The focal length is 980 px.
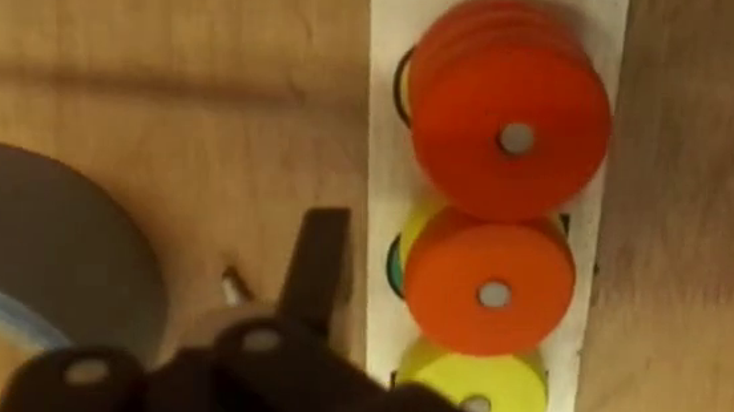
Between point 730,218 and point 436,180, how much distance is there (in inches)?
3.66

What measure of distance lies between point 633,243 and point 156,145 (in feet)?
0.385

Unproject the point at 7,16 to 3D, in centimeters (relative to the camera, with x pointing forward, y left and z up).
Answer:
(20.8, 7.6, 4.0)

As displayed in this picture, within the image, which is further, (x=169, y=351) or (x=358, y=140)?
(x=169, y=351)

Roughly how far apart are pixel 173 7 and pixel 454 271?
0.268 feet

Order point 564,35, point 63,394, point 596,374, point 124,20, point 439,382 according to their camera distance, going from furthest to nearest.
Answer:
point 596,374, point 439,382, point 124,20, point 564,35, point 63,394

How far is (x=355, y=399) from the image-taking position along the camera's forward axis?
0.101m

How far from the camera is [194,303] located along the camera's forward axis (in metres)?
0.248

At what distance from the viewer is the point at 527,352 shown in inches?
9.39

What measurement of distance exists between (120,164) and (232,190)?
2.6cm

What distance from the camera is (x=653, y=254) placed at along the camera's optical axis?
0.796ft

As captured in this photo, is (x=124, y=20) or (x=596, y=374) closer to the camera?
(x=124, y=20)

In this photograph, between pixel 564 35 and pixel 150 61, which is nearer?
pixel 564 35

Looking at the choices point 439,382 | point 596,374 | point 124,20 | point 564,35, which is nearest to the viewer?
point 564,35

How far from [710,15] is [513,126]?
0.065 m

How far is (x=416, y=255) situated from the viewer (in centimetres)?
20.6

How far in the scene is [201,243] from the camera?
0.782 feet

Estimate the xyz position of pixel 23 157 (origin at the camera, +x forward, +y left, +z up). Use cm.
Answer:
(22.2, 7.6, 1.1)

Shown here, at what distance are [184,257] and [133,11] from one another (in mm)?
63

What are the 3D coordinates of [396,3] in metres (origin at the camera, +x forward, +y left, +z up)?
(0.207, -0.006, 0.044)

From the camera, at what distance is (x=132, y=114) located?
0.221 metres

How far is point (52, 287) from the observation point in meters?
0.198

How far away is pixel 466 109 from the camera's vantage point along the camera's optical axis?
17.7 cm
